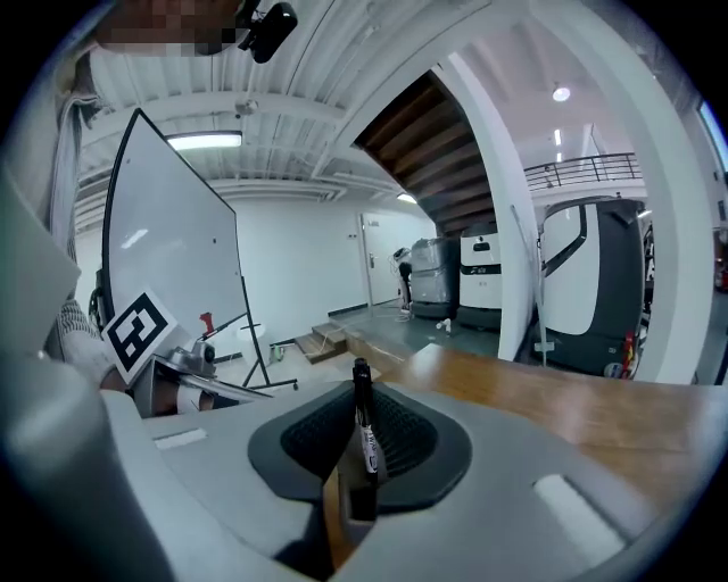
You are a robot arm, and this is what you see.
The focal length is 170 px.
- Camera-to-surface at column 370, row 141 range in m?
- about 1.70 meters
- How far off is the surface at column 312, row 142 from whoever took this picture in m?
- about 1.79 meters
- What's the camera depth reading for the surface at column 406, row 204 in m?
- about 3.93 meters
